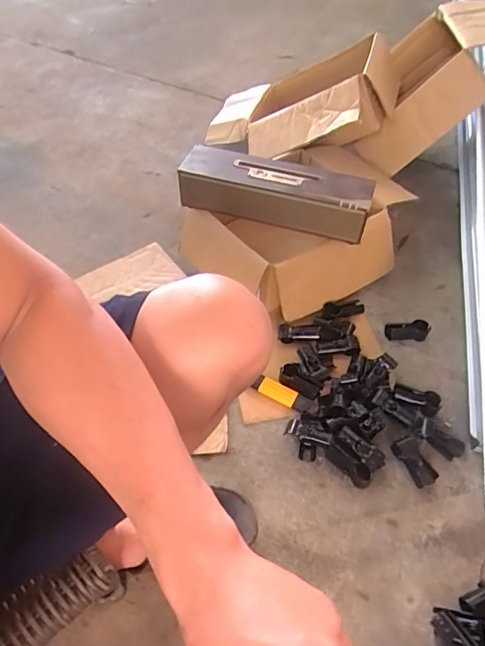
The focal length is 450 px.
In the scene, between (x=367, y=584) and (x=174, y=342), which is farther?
(x=367, y=584)

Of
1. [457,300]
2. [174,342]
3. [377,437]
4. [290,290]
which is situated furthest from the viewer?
[457,300]

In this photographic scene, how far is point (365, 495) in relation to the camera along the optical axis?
0.724 m

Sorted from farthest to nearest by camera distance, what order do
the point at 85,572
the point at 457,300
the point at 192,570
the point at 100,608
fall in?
1. the point at 457,300
2. the point at 100,608
3. the point at 85,572
4. the point at 192,570

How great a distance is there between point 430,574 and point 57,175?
1.347 meters

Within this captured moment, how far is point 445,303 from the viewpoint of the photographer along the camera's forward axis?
101.5 cm

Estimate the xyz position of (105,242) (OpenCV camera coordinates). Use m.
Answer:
(-0.348, -0.204, 1.147)

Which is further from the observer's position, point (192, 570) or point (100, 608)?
point (100, 608)

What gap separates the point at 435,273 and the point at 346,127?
1.325 feet

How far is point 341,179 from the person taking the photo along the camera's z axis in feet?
3.014

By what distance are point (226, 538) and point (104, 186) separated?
46.87 inches

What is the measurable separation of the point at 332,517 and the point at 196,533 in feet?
1.553

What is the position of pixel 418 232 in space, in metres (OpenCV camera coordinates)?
(0.453, -0.232, 1.159)

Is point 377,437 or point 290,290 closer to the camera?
point 377,437

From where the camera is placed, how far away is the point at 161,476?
306 millimetres

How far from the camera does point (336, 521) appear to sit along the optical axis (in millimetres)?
697

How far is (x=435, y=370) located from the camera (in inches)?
34.94

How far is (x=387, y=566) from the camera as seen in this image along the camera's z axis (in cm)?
66.3

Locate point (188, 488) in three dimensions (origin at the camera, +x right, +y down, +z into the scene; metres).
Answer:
(-0.037, 0.113, 0.310)

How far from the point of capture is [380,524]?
697 mm

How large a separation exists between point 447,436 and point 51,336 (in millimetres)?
696

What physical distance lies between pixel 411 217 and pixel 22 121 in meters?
1.385

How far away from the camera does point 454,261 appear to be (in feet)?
3.563
